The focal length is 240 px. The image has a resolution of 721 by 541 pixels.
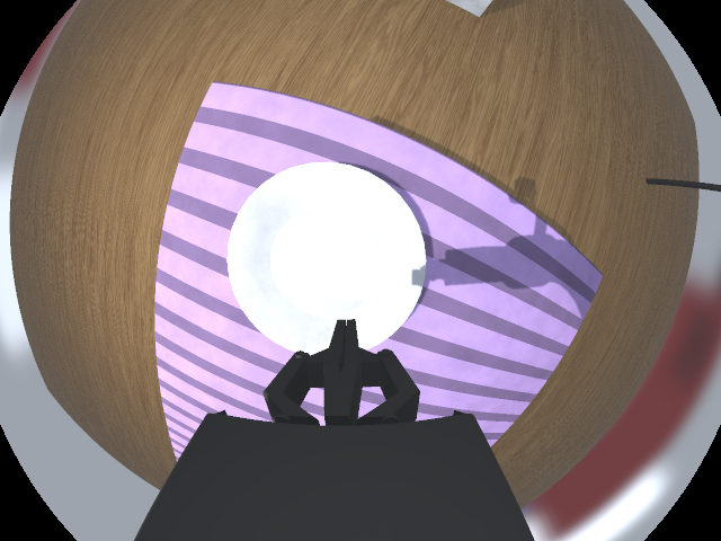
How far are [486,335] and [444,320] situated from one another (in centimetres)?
7.6

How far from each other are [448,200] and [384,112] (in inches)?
27.78

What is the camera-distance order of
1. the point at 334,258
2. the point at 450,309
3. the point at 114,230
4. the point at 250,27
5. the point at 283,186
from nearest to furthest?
the point at 283,186 → the point at 334,258 → the point at 450,309 → the point at 250,27 → the point at 114,230

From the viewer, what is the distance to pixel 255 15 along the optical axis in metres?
0.59

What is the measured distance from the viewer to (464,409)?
0.34 meters

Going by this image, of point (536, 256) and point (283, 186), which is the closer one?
point (283, 186)

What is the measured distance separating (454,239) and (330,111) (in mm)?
205

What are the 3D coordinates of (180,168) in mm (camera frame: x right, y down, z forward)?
(-230, -130, 233)

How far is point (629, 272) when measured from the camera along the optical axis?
0.98 m

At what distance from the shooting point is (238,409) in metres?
0.33

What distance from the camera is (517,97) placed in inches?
28.79

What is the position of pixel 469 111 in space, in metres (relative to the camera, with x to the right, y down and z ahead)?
(0.432, -0.633, 0.757)

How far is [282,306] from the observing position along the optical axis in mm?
276

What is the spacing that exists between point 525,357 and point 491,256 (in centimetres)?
20.2

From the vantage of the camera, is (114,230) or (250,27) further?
(114,230)

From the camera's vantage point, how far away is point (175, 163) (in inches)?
29.86

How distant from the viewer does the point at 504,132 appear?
77.8cm
